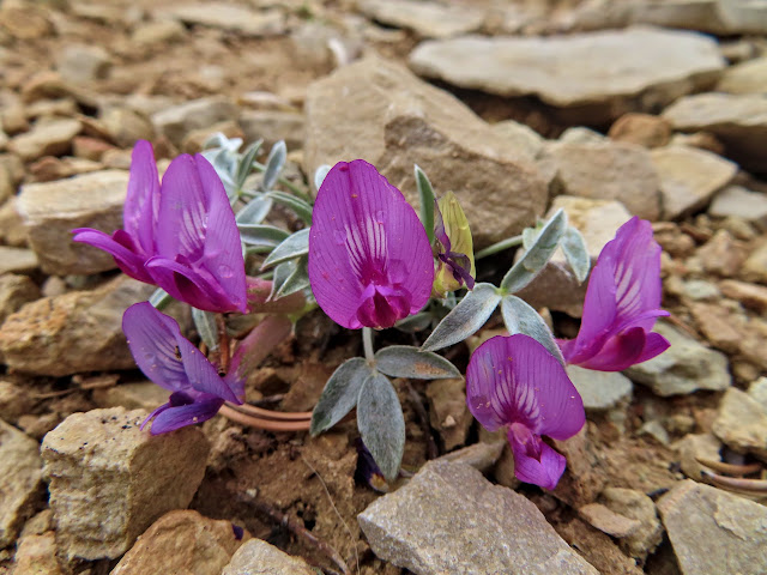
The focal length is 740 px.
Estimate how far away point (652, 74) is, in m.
0.15
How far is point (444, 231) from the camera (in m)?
0.07
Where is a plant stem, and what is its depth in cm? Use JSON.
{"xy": [499, 247], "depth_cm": 8.9}
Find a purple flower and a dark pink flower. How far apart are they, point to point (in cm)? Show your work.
Purple flower: pixel (179, 234), depth: about 7.5 cm
Dark pink flower: pixel (367, 249), depth: about 6.9 cm
Difference across the image: about 1.9 cm
Depth difference = 7.5 - 6.9 = 0.6 cm
Total distance = sqrt(difference across the image^2 + depth difference^2) = sqrt(1.9^2 + 0.6^2) = 2.0 cm
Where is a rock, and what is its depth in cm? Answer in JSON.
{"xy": [578, 68], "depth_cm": 16.0}
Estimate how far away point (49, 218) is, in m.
0.10
